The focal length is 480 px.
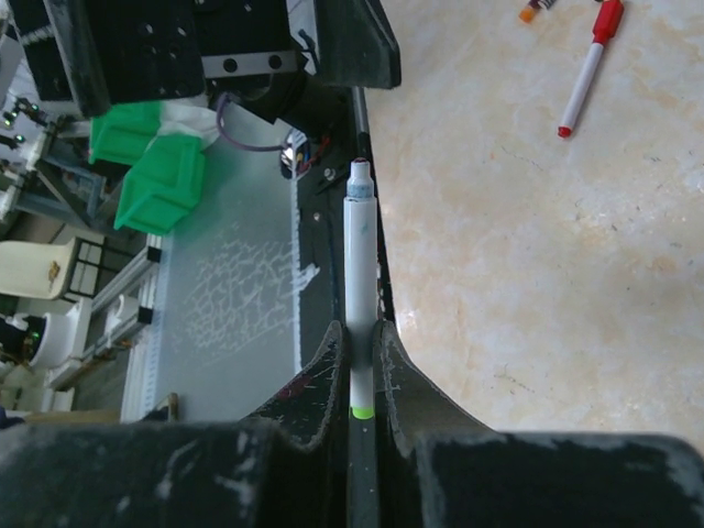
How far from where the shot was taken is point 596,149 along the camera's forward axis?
1.062 feet

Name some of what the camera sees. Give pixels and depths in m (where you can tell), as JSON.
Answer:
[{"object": "red cap", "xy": [607, 20]}, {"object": "white pen", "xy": [360, 265], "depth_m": 0.132}]

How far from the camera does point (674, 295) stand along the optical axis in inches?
10.30

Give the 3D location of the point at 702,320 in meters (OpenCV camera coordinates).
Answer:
(0.193, 0.031, 0.248)

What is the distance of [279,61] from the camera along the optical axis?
0.221 metres

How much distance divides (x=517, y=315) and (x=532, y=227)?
67mm

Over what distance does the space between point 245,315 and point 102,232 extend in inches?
143.46

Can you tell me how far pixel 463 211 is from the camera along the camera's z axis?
0.398 meters

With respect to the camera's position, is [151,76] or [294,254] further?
[294,254]

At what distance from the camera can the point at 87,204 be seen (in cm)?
373.8

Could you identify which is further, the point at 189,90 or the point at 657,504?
the point at 189,90

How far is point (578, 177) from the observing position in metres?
0.328

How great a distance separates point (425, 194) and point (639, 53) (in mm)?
197

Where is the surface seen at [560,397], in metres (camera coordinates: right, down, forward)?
(0.133, 0.085, 0.294)

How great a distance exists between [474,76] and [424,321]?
232 mm

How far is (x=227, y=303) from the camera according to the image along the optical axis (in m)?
0.642

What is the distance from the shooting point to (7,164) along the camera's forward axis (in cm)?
288.4
